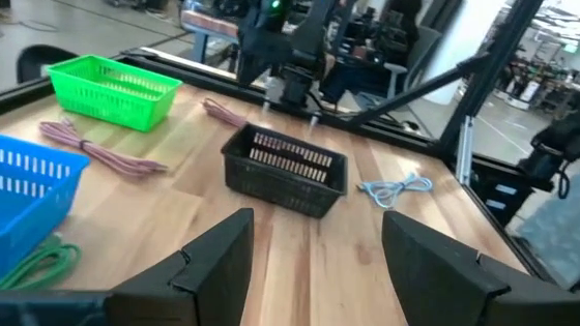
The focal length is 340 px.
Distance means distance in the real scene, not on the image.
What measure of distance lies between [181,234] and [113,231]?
0.206ft

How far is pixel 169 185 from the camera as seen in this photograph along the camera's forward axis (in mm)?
404

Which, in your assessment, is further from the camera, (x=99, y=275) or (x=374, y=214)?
(x=374, y=214)

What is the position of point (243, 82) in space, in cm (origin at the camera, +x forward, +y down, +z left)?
(53.4, -12.7, 7.3)

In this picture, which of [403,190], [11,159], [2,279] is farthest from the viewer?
[403,190]

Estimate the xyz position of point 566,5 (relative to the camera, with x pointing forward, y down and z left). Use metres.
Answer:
(3.826, -1.788, -3.140)

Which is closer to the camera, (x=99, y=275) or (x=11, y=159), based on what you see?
(x=99, y=275)

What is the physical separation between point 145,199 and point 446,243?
351mm

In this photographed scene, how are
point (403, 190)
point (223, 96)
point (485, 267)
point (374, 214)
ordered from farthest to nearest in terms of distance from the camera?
point (223, 96) → point (403, 190) → point (374, 214) → point (485, 267)

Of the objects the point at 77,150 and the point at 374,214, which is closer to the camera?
the point at 77,150

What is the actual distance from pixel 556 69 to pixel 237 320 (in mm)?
5067

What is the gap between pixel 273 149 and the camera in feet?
1.63

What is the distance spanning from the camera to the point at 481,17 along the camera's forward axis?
402.9 centimetres

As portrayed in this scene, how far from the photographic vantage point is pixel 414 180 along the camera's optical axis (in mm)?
623

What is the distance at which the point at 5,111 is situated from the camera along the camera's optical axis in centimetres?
43.6

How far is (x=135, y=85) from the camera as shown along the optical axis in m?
0.56

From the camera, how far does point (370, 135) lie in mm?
768

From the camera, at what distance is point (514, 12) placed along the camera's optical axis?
0.64 meters

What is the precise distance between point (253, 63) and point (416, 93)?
1.268 ft

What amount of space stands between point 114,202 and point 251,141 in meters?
0.21

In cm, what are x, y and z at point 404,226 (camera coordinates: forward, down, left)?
(9.0, 1.7, -3.1)

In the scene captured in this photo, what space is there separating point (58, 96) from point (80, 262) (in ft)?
1.01

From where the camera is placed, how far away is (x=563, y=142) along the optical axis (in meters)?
0.75
